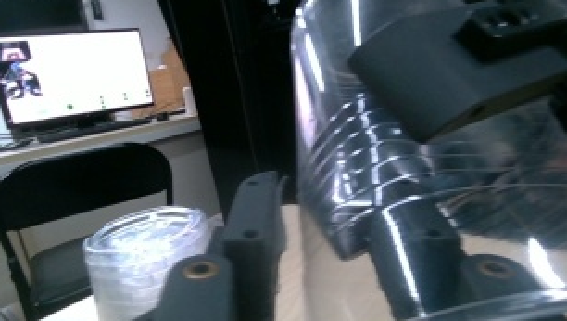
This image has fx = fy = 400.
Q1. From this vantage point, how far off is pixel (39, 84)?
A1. 170.5cm

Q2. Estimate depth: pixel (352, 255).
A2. 8.8cm

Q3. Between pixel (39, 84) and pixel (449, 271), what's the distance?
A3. 196.8cm

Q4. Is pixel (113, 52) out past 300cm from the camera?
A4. no

